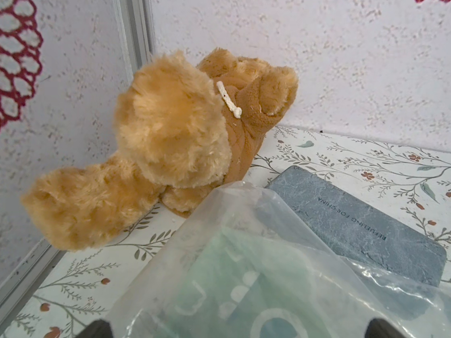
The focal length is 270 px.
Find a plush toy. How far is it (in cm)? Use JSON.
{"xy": [193, 117], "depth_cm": 14.0}
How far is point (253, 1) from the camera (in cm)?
37.4
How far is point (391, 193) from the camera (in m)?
0.321
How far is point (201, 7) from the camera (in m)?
0.393
